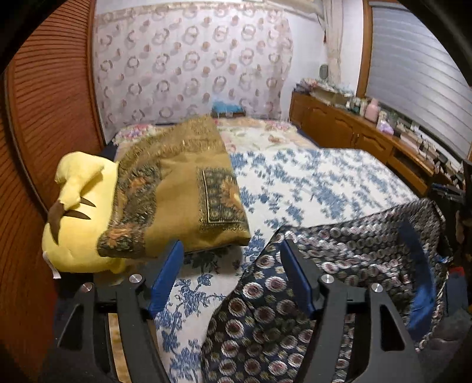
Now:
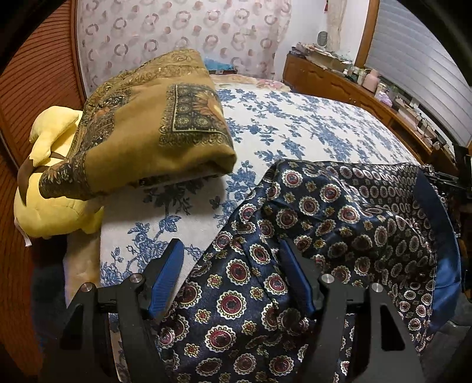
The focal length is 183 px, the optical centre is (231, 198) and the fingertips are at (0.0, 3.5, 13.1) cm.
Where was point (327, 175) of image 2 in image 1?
[317, 240]
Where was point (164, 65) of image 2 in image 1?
[186, 138]
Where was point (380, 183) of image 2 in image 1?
[366, 235]
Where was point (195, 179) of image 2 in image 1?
[221, 248]
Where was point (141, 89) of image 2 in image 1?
[170, 163]
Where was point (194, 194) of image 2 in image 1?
[220, 257]
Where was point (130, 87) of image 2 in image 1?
[160, 159]
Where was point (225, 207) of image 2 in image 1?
[243, 267]
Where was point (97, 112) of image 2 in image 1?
[133, 181]
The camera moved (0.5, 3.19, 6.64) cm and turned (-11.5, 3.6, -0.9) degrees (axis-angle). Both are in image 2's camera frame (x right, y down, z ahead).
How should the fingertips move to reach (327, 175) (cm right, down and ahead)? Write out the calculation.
Match in image 1: (317, 240)
Lens distortion: too large to triangulate
Depth ≈ 13.7 cm
Right of the camera ≈ 8.1 cm
Down from the camera ≈ -1.9 cm
From the fingertips = (right, down, depth) - fingertips = (8.1, -1.9, 13.7) - (0.0, 3.5, 13.1) = (8.1, -5.4, 0.6) cm
Between the fingers? no
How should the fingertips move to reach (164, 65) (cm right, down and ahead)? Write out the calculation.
Match in image 1: (186, 138)
Lens distortion: too large to triangulate
Depth ≈ 20.5 cm
Right of the camera ≈ -10.0 cm
Down from the camera ≈ -19.8 cm
From the fingertips = (right, down, depth) - fingertips = (-10.0, -19.8, 20.5) - (0.0, 3.5, 13.1) = (-10.0, -23.3, 7.4) cm
Between the fingers? no
